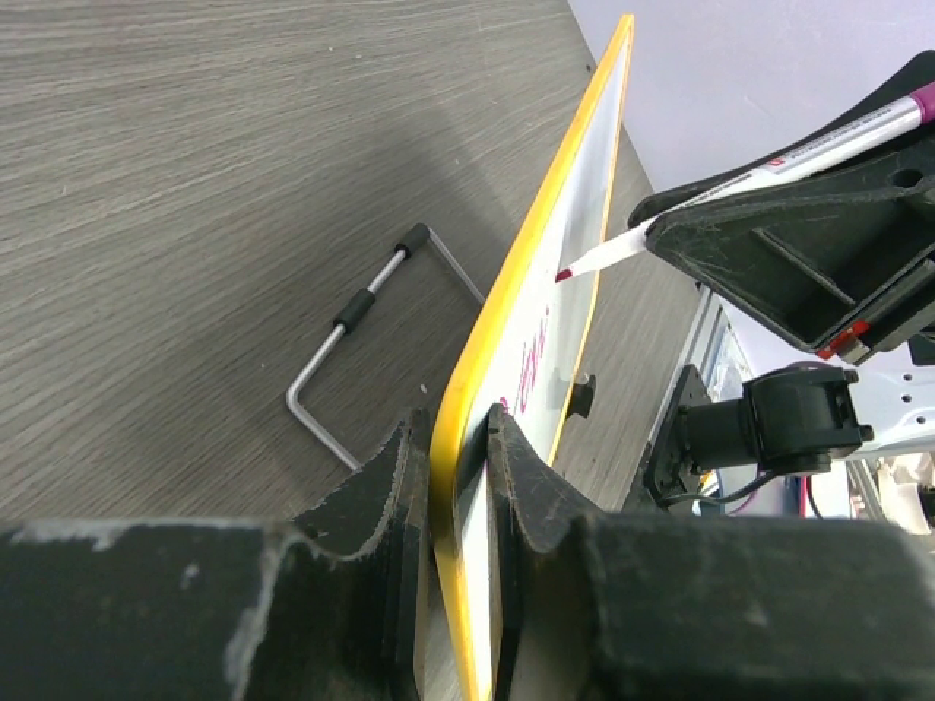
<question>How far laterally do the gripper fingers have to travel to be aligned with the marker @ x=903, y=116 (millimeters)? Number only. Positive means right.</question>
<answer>143</answer>
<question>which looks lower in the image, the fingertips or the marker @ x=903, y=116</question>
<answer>the fingertips</answer>
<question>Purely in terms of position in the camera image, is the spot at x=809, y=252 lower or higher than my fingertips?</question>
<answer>higher</answer>
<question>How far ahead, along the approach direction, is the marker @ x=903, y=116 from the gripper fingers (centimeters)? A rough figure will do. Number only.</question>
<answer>9</answer>
